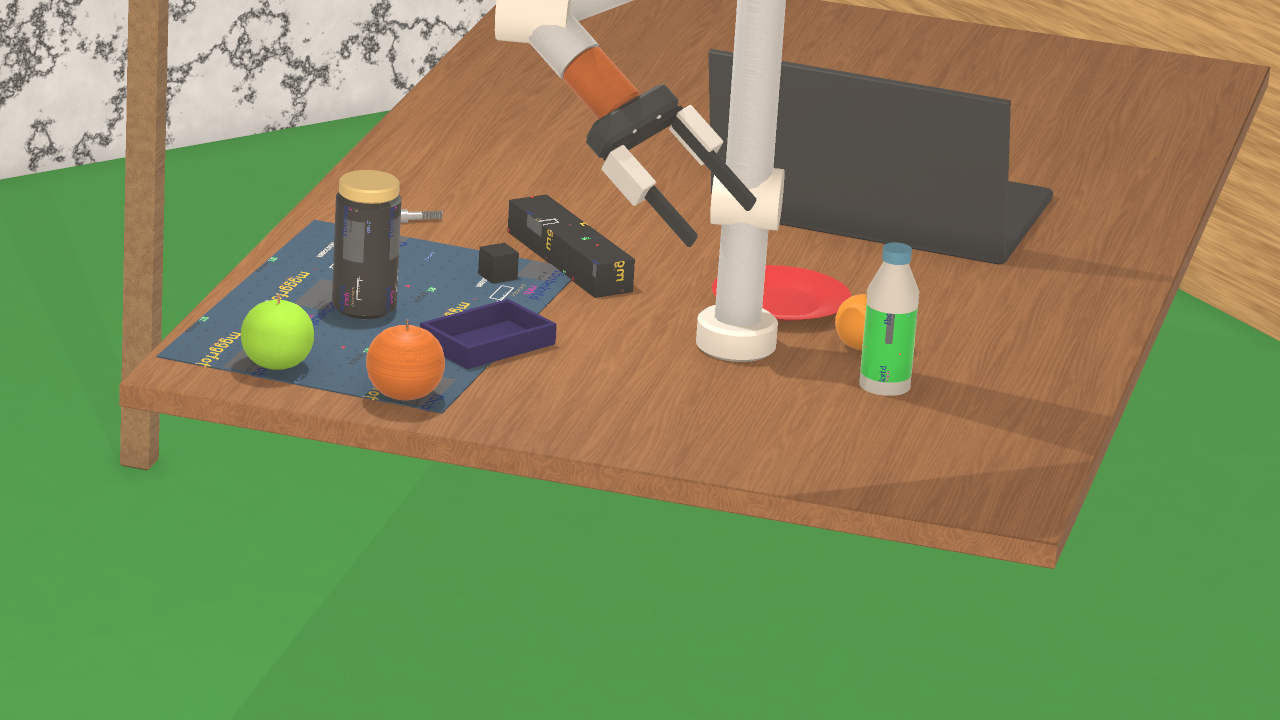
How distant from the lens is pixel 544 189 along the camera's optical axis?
511.8cm

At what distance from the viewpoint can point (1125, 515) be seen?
6561 millimetres

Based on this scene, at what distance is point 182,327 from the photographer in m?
4.683

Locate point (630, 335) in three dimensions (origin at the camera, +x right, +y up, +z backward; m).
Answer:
(-0.010, 0.026, -4.740)

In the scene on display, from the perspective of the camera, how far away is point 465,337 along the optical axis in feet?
15.402

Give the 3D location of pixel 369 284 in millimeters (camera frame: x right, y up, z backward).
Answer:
(-287, 80, -4709)

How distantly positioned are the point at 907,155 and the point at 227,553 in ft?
5.439

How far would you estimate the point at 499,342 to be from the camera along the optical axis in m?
4.644

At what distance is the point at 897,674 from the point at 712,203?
1.555m

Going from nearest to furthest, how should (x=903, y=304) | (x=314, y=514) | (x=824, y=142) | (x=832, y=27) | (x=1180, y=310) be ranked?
(x=903, y=304) → (x=824, y=142) → (x=832, y=27) → (x=314, y=514) → (x=1180, y=310)

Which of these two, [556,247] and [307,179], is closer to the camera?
[556,247]

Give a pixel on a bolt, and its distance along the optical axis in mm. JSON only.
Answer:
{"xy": [419, 215], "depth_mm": 4993}

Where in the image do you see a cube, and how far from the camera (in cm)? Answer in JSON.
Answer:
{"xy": [498, 263], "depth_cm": 483.7}

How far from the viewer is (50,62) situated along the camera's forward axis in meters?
7.487

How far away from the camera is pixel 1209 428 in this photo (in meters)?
6.874

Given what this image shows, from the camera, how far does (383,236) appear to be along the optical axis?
469.3 cm

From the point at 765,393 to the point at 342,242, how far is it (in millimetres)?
480

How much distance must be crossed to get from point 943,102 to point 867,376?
0.400 metres

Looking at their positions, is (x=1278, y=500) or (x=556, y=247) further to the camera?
(x=1278, y=500)
